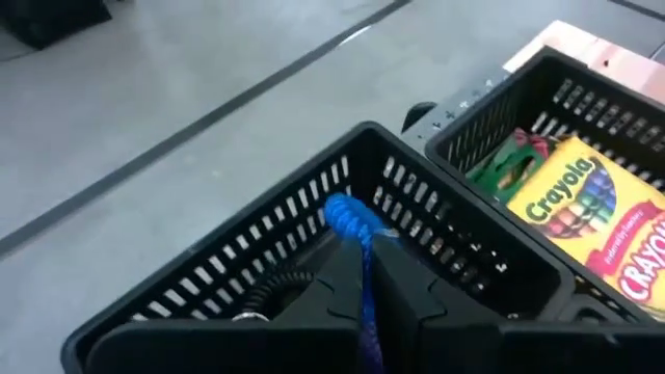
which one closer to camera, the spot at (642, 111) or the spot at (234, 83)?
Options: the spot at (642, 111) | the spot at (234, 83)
the spot at (642, 111)
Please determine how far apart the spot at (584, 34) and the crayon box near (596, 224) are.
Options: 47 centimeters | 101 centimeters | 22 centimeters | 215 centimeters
47 centimeters
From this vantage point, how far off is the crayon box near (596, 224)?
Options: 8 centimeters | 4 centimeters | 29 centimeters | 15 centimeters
15 centimeters
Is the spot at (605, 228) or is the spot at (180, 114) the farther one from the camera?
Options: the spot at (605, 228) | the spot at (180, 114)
the spot at (180, 114)
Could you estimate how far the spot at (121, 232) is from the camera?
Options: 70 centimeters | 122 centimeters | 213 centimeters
122 centimeters
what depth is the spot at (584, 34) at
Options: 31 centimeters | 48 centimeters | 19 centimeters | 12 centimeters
48 centimeters
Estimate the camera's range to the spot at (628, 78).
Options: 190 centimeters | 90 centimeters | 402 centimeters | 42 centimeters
42 centimeters
